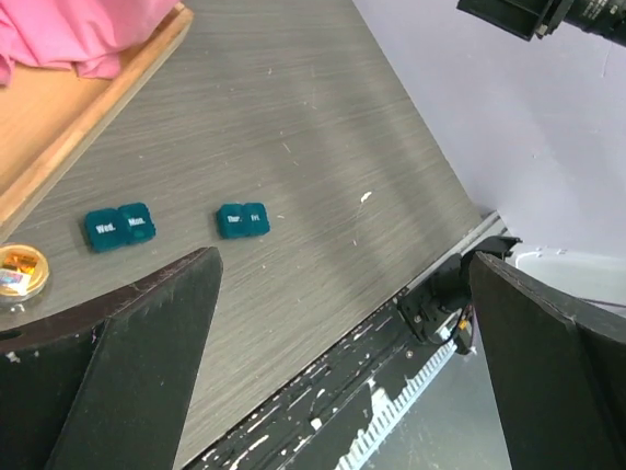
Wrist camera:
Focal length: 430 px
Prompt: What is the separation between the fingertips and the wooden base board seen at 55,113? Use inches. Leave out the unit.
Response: 17.0

